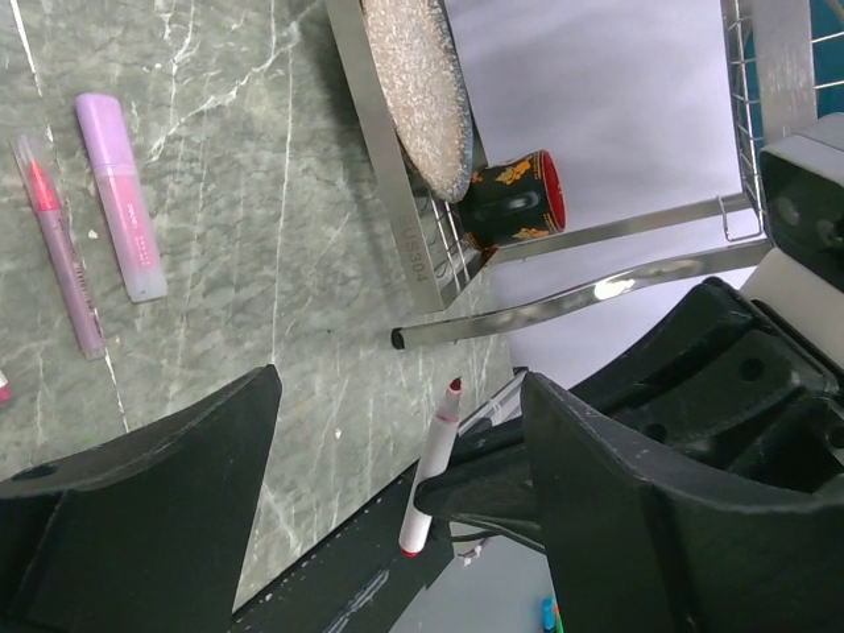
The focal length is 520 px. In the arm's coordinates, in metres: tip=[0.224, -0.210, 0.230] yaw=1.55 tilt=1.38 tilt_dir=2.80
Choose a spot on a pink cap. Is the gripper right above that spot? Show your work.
Pink cap: pixel (98, 111)
Where the gripper would land: (36, 420)
Gap right in the image ≈ -0.016 m (measured in the arm's xy plane; from this camera angle, the point appears right of the landing spot)
Gap up in the image ≈ 0.168 m
Image right, in the arm's axes = (cos(yaw), sin(yaw)) = (cos(1.55), sin(1.55)) = (0.021, 1.000)
Image up, in the arm's axes = (-sin(yaw), cos(yaw)) = (-1.000, 0.021)
Move = gap right · image right + gap up · image up = -0.016 · (0.021, 1.000) + 0.168 · (-1.000, 0.021) = (-0.168, -0.012) m
Target = tip + move = (0.224, -0.210) + (-0.168, -0.012) = (0.056, -0.222) m
Distance to move = √((-0.168)² + (-0.012)²) = 0.168 m
Lined up (within 0.02 m)? 0.168 ≥ 0.02, so no
